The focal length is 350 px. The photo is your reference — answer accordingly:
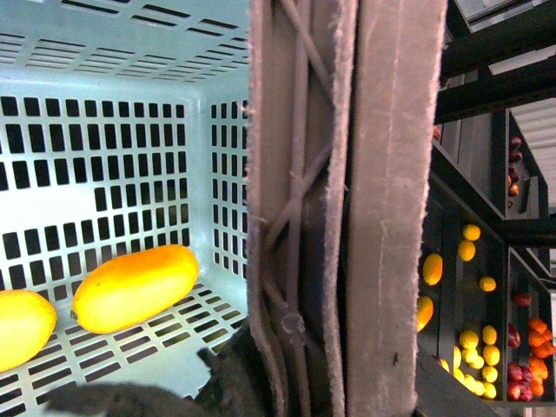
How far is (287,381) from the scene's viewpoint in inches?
3.03

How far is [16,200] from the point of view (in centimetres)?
25.9

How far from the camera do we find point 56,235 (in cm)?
28.5

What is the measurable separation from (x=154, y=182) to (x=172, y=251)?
68 mm

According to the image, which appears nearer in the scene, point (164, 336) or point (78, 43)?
point (78, 43)

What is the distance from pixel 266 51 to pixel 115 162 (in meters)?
0.269

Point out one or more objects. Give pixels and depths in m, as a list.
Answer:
- lemon (21,327): 0.240 m
- long yellow mango (134,286): 0.284 m

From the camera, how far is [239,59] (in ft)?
0.780

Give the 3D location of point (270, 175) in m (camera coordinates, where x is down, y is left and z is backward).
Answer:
(-0.008, 0.002, -0.077)

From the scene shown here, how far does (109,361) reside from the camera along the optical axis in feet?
0.849

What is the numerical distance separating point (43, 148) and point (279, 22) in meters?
0.263

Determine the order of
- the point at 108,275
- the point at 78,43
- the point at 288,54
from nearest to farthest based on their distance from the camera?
the point at 288,54 < the point at 78,43 < the point at 108,275

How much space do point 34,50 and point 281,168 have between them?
209 millimetres

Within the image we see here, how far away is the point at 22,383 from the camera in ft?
0.769

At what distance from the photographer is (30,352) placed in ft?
0.810

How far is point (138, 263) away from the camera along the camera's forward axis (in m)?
0.298

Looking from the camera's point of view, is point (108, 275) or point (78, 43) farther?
point (108, 275)

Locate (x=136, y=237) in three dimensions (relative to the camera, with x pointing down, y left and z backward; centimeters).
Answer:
(2.3, 13.4, -32.9)
